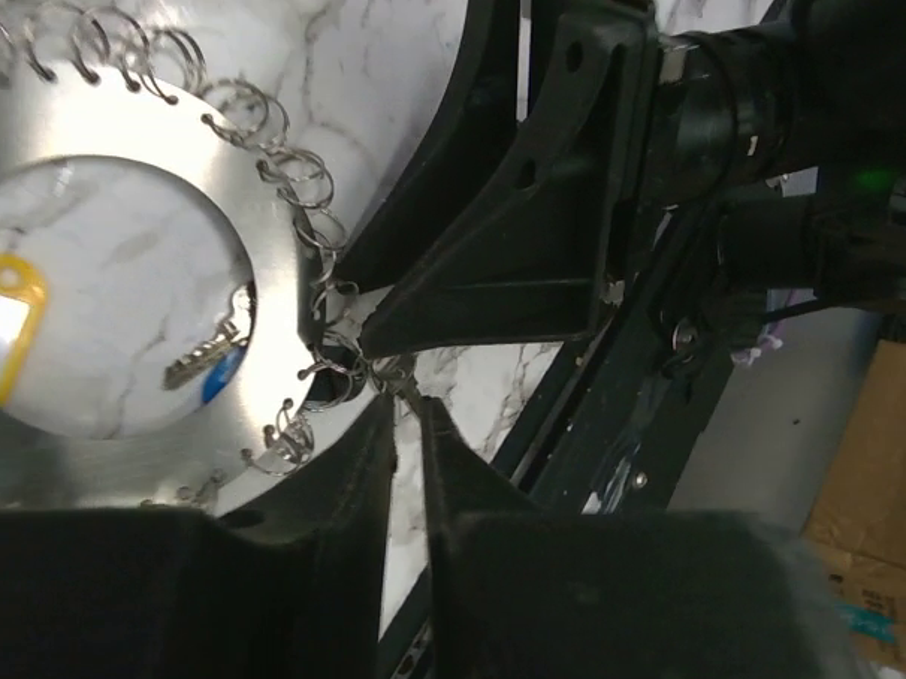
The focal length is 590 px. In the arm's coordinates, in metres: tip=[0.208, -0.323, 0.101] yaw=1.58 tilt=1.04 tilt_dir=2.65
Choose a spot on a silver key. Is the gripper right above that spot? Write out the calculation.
Silver key: pixel (233, 332)
Going straight down, the gripper lands at: (268, 385)
Error right in the image ≈ -0.013 m
Error up in the image ≈ 0.019 m
Image right, in the arm's axes = (cos(yaw), sin(yaw)) = (cos(1.58), sin(1.58)) = (-0.009, 1.000)
Image up, in the arm's axes = (-sin(yaw), cos(yaw)) = (-1.000, -0.009)
Move = error right · image right + error up · image up = -0.013 · (-0.009, 1.000) + 0.019 · (-1.000, -0.009) = (-0.019, -0.013) m
Goal = tip + move = (0.208, -0.323) + (-0.019, -0.013) = (0.189, -0.336) m
Distance to move = √((-0.019)² + (-0.013)²) = 0.023 m
Lined up (within 0.02 m)? 0.023 ≥ 0.02, so no
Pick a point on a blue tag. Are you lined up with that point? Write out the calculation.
Blue tag: pixel (216, 380)
Going straight down, the gripper lands at: (268, 385)
Error right in the image ≈ -0.019 m
Error up in the image ≈ 0.003 m
Image right, in the arm's axes = (cos(yaw), sin(yaw)) = (cos(1.58), sin(1.58)) = (-0.009, 1.000)
Image up, in the arm's axes = (-sin(yaw), cos(yaw)) = (-1.000, -0.009)
Move = error right · image right + error up · image up = -0.019 · (-0.009, 1.000) + 0.003 · (-1.000, -0.009) = (-0.003, -0.019) m
Goal = tip + move = (0.208, -0.323) + (-0.003, -0.019) = (0.205, -0.342) m
Distance to move = √((-0.003)² + (-0.019)²) = 0.019 m
Lined up (within 0.02 m)? 0.019 < 0.02, so yes
